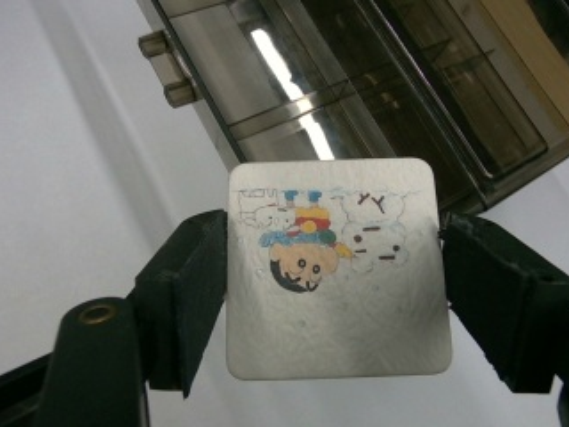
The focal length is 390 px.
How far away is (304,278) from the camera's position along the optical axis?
3.55 inches

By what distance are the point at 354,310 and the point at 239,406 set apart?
0.145 metres

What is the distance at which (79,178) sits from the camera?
22.1cm

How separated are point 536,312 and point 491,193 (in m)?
0.098

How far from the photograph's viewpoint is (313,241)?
0.092m

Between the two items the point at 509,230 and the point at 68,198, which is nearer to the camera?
the point at 68,198

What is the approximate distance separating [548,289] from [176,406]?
0.188 metres

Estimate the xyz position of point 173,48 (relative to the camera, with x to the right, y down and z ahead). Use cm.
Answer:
(-4.5, -6.7, 15.8)

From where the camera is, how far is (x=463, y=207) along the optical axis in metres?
0.154

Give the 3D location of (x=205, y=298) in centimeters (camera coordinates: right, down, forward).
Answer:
(-1.6, 1.7, 7.9)

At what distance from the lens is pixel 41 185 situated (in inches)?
8.49

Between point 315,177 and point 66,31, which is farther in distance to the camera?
point 66,31

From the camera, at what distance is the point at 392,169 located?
3.70 inches

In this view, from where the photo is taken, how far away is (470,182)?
0.152 meters

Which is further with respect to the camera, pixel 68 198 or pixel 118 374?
pixel 68 198

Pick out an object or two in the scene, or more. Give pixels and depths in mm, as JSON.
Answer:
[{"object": "square card", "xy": [335, 267], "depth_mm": 90}]

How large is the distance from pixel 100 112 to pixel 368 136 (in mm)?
161

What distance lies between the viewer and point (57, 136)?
0.740ft
